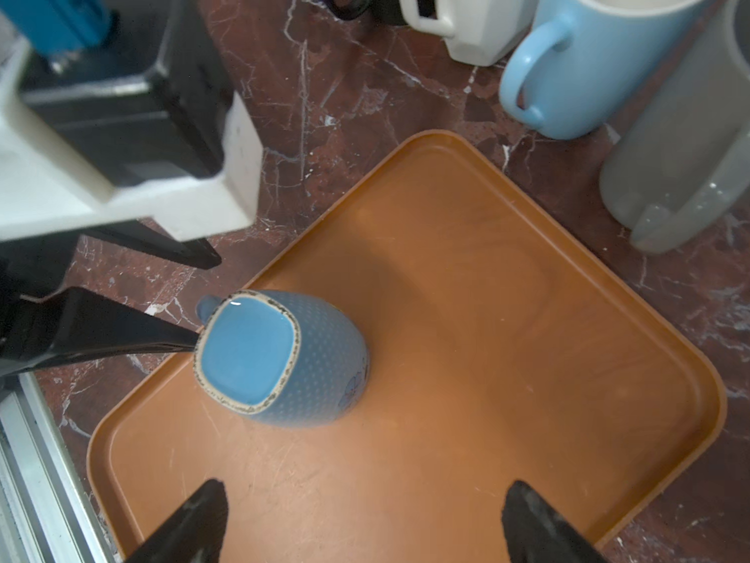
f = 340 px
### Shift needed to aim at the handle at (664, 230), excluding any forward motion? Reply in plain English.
Approximately 15cm right and 4cm up.

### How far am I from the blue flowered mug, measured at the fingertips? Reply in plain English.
It's 7cm.

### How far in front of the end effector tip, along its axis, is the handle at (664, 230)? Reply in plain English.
Approximately 10cm.

